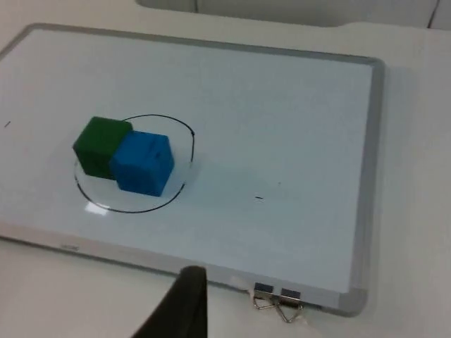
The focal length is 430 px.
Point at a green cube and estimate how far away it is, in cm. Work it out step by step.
Location: (101, 137)
Opposite edges: (88, 175), (109, 119)
Span in the image = √((109 − 88)² + (175 − 119)²) = 60 px
Physical span ≈ 6.9 cm
Distance from the camera = focal length × physical span ÷ span in the image = 430 × 6.9 ÷ 60 = 49.5 cm
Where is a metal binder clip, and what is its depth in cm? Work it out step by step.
Location: (289, 298)
Opposite edges: (253, 298), (302, 309)
Span in the image = √((302 − 253)² + (309 − 298)²) = 50 px
Physical span ≈ 4.6 cm
Distance from the camera = focal length × physical span ÷ span in the image = 430 × 4.6 ÷ 50 = 39.6 cm
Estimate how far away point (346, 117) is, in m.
0.548
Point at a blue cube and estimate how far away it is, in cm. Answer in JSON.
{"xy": [141, 163], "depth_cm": 45.0}
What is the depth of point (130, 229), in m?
0.459
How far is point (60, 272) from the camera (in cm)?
43.6
